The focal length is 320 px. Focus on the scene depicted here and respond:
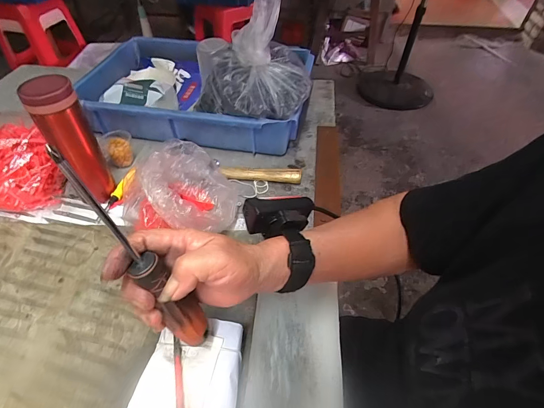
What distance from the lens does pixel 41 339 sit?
0.347 metres

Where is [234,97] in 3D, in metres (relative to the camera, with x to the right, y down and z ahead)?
(-0.060, -0.167, 0.498)

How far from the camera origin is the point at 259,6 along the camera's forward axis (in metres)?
0.473

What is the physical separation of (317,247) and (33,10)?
211.7cm

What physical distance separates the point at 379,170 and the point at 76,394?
1414 millimetres

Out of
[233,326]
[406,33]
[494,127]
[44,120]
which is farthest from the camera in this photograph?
[406,33]

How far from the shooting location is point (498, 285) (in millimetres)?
223

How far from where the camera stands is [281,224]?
305 millimetres

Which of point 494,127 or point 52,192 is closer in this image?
point 52,192

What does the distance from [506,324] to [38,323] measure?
0.448 meters

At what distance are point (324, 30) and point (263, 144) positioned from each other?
2324mm

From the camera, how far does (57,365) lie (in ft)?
1.085

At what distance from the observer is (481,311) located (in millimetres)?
228

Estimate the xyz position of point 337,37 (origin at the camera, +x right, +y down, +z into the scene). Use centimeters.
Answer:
(43.3, -111.5, 217.4)

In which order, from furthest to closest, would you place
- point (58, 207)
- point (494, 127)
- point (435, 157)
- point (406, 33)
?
point (406, 33), point (494, 127), point (435, 157), point (58, 207)

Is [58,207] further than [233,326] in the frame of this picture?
Yes

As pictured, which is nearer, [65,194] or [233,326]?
[233,326]

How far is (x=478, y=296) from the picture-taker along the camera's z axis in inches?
9.27

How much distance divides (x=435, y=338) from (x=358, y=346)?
0.320 ft

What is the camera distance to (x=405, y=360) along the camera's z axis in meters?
0.271

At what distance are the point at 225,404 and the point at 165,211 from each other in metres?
0.217

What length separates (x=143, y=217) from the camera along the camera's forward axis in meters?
0.392

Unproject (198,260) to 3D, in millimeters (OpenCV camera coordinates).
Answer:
(-54, 41, 232)
